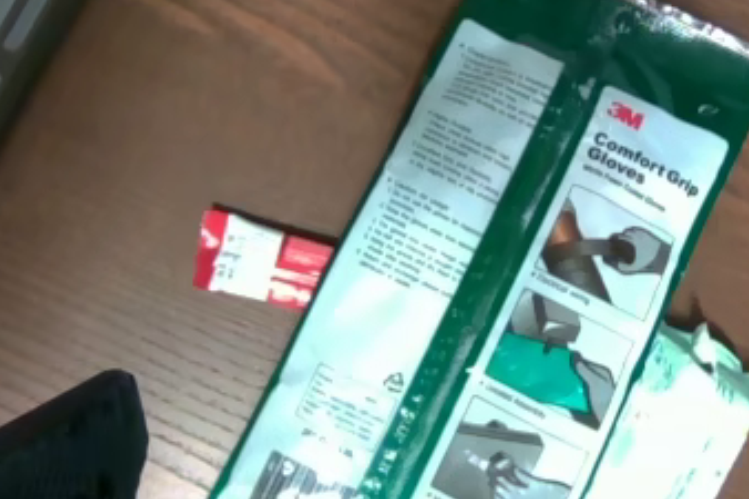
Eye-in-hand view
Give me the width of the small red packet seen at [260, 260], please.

3.1 centimeters.

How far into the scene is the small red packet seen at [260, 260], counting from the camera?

30.4 centimeters.

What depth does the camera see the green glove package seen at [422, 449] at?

28.3 centimeters.

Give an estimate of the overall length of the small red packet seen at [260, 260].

5.2 centimeters.

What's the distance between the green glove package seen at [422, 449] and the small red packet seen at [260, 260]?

10.2 centimeters.

